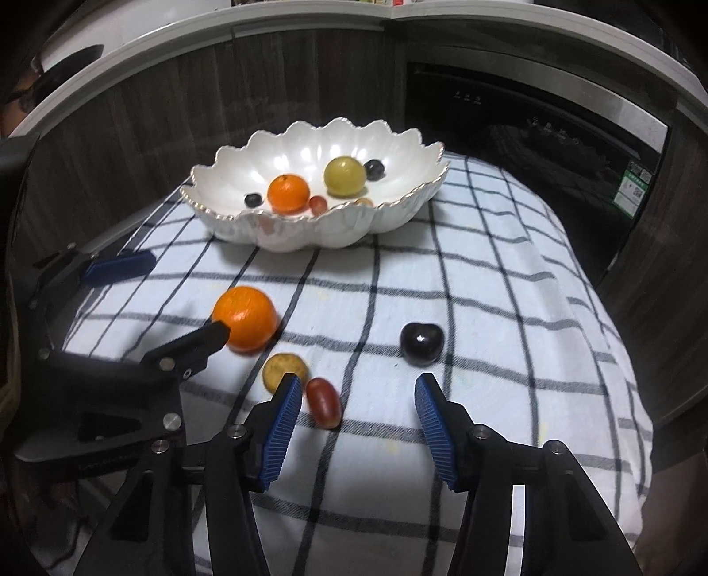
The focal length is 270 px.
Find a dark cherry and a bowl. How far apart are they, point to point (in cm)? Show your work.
Dark cherry: at (421, 340), depth ≈ 15.8 cm
Bowl: at (217, 188), depth ≈ 27.5 cm
Difference across the image ≈ 26.1 cm
Depth difference = 27.5 - 15.8 = 11.7 cm
Straight-line distance = sqrt(difference across the image^2 + depth difference^2) = sqrt(26.1^2 + 11.7^2) = 28.6 cm
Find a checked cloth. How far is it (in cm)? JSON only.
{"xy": [534, 359], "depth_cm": 16.2}
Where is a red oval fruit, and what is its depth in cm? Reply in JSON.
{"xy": [323, 398], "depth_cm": 14.1}
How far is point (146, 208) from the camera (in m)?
0.45
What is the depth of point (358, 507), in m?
0.11
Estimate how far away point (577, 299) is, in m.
0.18
